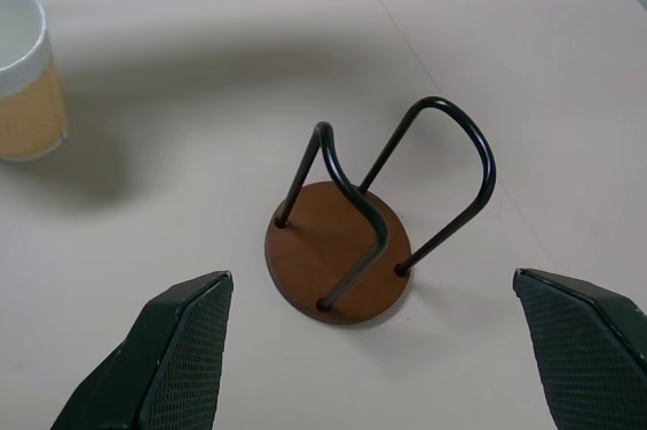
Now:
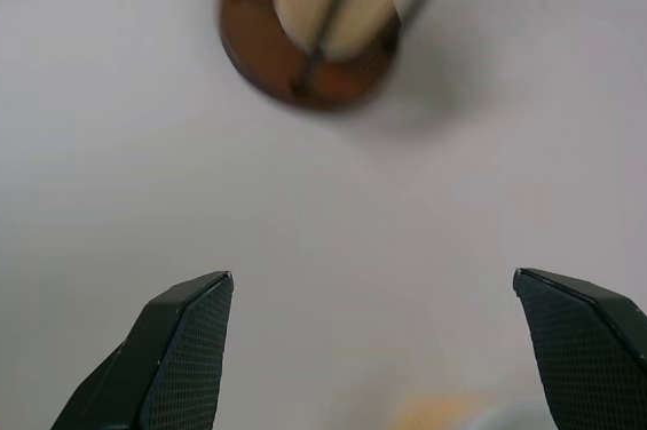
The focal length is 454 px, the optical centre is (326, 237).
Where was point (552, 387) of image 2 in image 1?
on the gripper
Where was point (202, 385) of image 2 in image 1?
on the gripper
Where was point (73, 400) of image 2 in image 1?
on the gripper
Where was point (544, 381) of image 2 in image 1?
on the gripper
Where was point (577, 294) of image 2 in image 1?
on the gripper
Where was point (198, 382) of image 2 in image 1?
on the gripper
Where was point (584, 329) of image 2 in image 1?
on the gripper
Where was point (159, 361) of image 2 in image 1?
on the gripper
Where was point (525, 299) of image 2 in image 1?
on the gripper
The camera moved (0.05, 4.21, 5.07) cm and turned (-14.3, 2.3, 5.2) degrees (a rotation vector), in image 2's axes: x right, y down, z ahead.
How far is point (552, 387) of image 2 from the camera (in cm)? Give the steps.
In image 1: it moves with the camera, so can't triangulate
Depth: about 8.8 cm
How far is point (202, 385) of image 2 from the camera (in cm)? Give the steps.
In image 1: it moves with the camera, so can't triangulate
Depth: about 8.1 cm
